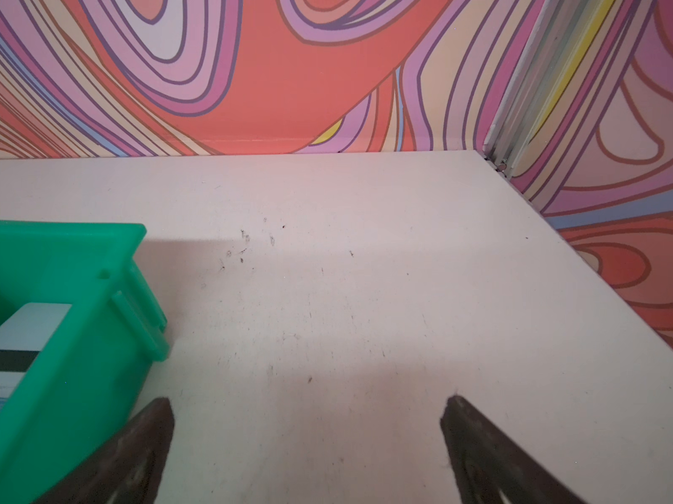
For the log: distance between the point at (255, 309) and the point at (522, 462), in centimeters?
17.4
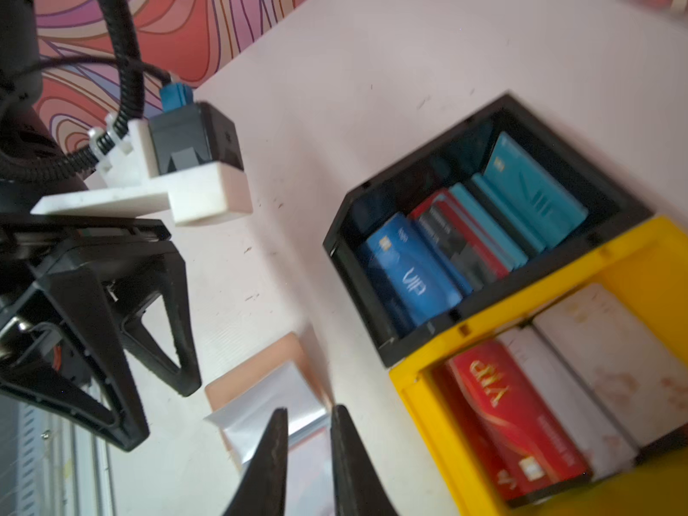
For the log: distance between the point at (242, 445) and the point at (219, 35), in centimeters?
59.9
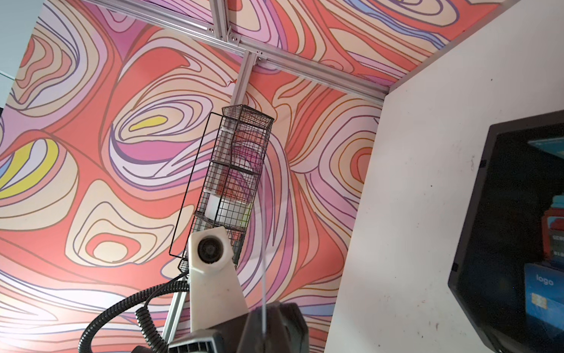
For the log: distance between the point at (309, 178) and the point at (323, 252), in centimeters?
19.0
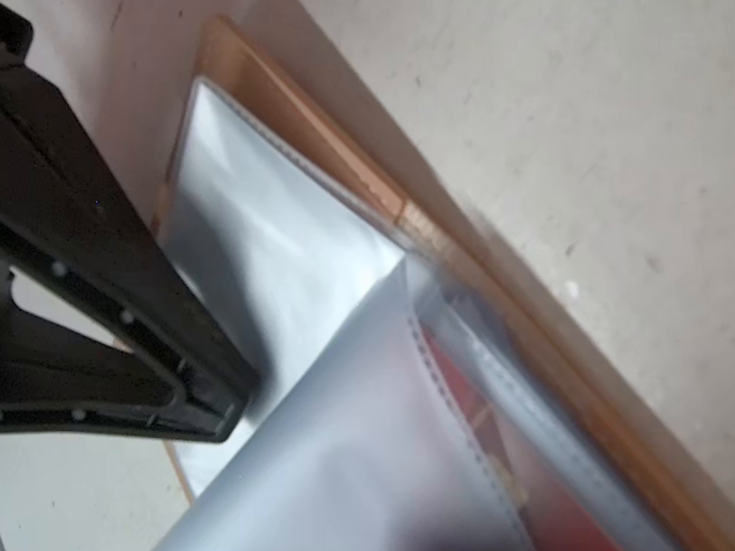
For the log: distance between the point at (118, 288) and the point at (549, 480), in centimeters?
8.3
